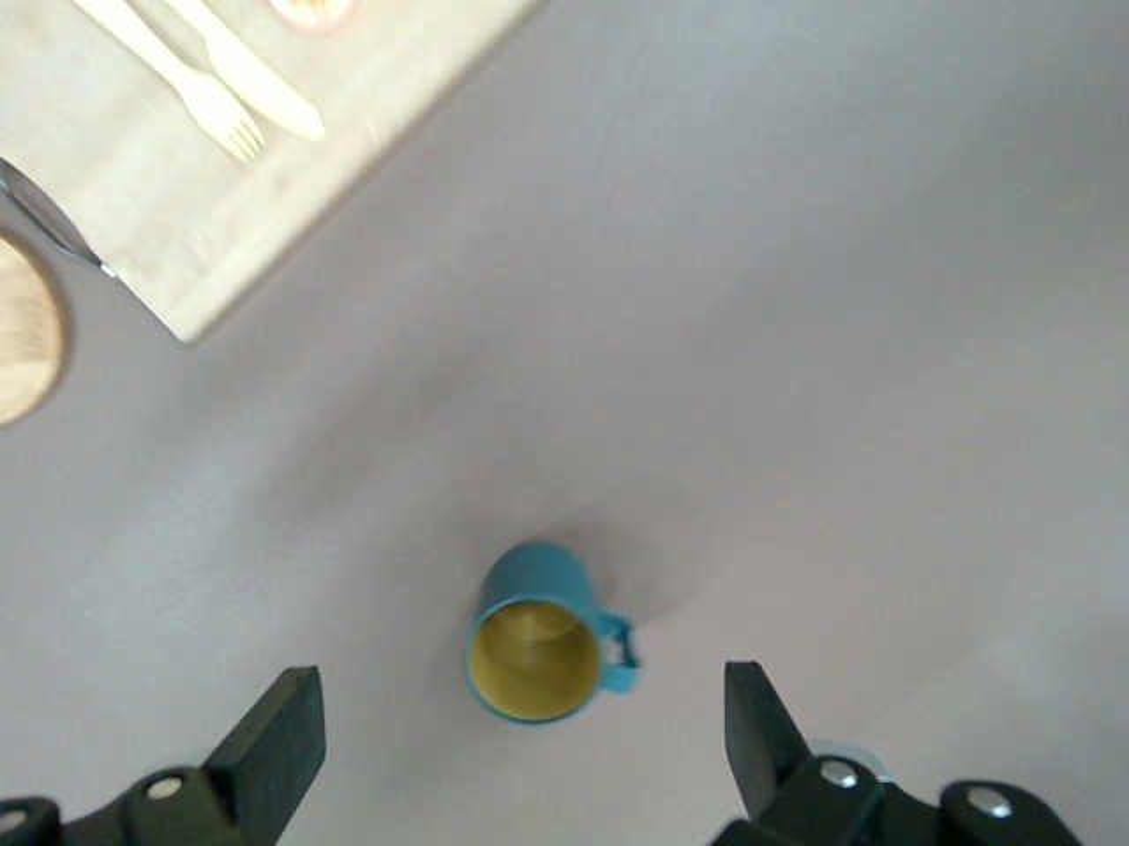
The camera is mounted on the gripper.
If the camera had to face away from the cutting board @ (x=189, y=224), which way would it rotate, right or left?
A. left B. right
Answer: B.
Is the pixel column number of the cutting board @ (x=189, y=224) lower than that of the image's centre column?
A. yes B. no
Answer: A.
